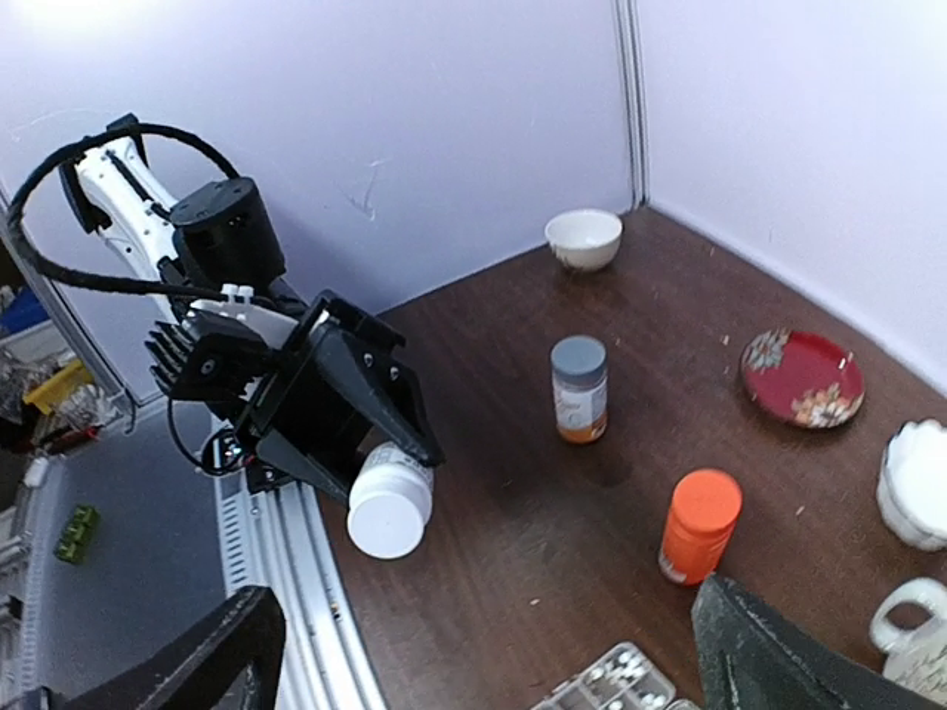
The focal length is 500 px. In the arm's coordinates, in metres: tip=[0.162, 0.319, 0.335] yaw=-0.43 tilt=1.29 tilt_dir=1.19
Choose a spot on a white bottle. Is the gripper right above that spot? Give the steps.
White bottle: at (392, 491)
Where the gripper would land: below the image
Error right in the image ≈ -0.043 m
Error up in the image ≈ 0.068 m
Image right, in the arm's axes = (cos(yaw), sin(yaw)) = (cos(-0.43), sin(-0.43)) = (0.909, -0.417)
Image up, in the arm's axes = (-sin(yaw), cos(yaw)) = (0.417, 0.909)
Move = error right × image right + error up × image up = -0.043 × (0.909, -0.417) + 0.068 × (0.417, 0.909) = (-0.011, 0.080) m
Goal = tip + move = (0.162, 0.319) + (-0.011, 0.080) = (0.151, 0.399) m
Length of the move = √((-0.011)² + 0.080²) = 0.081 m
Lined up (within 0.02 m)? 0.081 ≥ 0.02, so no
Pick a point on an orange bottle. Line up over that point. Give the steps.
Orange bottle: at (708, 496)
Where the gripper would land: below the image
Error right in the image ≈ 0.122 m
Error up in the image ≈ 0.148 m
Image right, in the arm's axes = (cos(yaw), sin(yaw)) = (cos(-0.43), sin(-0.43)) = (0.909, -0.417)
Image up, in the arm's axes = (-sin(yaw), cos(yaw)) = (0.417, 0.909)
Move = error right × image right + error up × image up = 0.122 × (0.909, -0.417) + 0.148 × (0.417, 0.909) = (0.173, 0.084) m
Goal = tip + move = (0.162, 0.319) + (0.173, 0.084) = (0.335, 0.403) m
Length of the move = √(0.173² + 0.084²) = 0.192 m
Lined up to begin with (within 0.02 m)? 0.192 ≥ 0.02, so no
